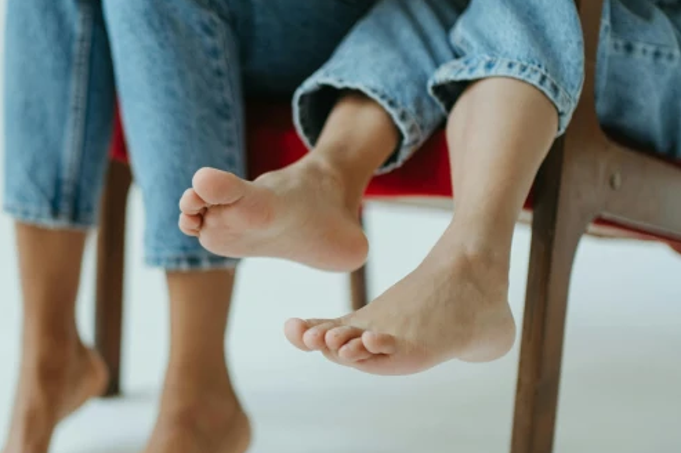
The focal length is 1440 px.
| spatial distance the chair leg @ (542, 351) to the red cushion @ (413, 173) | 0.2 m |
